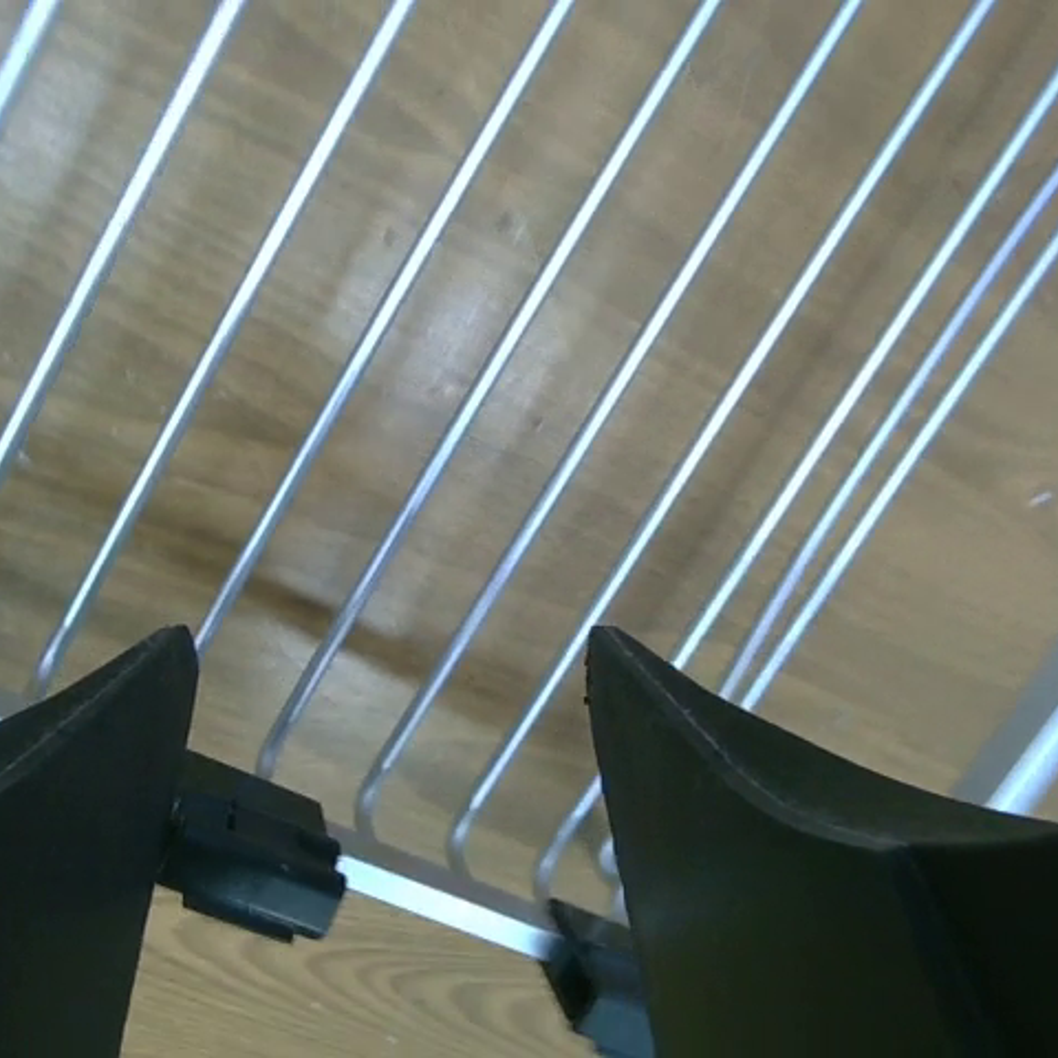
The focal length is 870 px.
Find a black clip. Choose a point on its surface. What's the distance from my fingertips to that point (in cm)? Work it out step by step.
Where the fingertips would meet: pixel (387, 648), depth ≈ 14.9 cm
Black clip: pixel (252, 865), depth ≈ 13.9 cm
Forward = object depth - fingertip depth = 13.9 - 14.9 = -1.0 cm
Right of the fingertips ≈ -2.1 cm
Down from the fingertips ≈ 3.4 cm
Distance = √(forward² + right² + down²) = √((-1.0)² + (-2.1)² + 3.4²) = 4.1 cm
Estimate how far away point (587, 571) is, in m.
0.231
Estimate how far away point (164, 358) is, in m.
0.192
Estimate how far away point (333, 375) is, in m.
0.202
